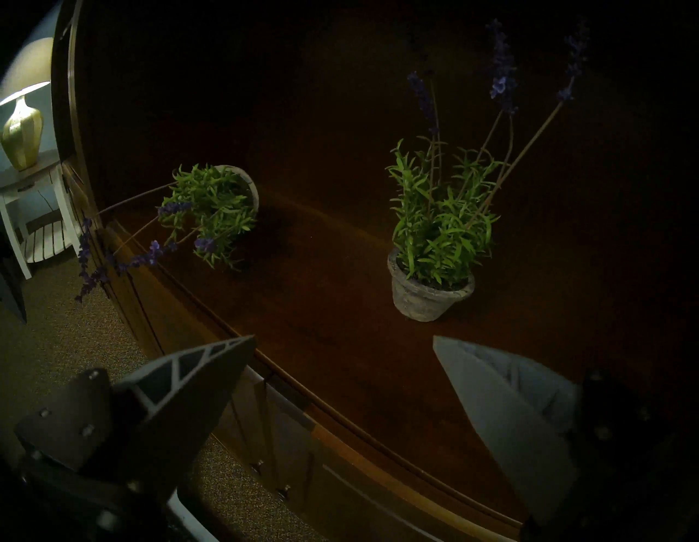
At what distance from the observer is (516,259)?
0.342m

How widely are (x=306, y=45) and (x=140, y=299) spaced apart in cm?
50.6

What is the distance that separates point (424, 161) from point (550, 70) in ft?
0.595

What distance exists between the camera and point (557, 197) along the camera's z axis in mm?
282

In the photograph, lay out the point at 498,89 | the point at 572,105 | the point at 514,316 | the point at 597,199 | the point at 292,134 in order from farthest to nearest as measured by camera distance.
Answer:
1. the point at 292,134
2. the point at 514,316
3. the point at 597,199
4. the point at 572,105
5. the point at 498,89

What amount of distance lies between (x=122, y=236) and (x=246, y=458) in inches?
20.32

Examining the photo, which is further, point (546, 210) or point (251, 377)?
point (546, 210)

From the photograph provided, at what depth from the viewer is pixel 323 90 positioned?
392mm

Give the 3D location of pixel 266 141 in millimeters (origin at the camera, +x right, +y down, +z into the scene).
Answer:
(-157, -253, 509)

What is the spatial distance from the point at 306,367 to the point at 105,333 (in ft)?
4.384

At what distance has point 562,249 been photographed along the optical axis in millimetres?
302

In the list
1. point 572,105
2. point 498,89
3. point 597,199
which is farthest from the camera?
point 597,199

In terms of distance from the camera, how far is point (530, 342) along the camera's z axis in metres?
0.304

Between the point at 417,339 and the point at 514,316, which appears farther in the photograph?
the point at 514,316

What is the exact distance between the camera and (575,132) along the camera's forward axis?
0.240 metres

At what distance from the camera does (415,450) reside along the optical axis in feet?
0.643

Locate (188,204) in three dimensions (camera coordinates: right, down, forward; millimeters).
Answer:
(-155, -64, 250)

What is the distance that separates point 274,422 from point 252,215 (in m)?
0.264

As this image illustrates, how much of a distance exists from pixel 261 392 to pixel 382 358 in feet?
0.397

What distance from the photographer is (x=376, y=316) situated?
1.011 feet

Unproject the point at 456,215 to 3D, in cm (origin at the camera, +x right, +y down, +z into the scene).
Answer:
(9.9, -4.7, 22.9)

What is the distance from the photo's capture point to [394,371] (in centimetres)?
25.3

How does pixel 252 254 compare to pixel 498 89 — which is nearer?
pixel 498 89
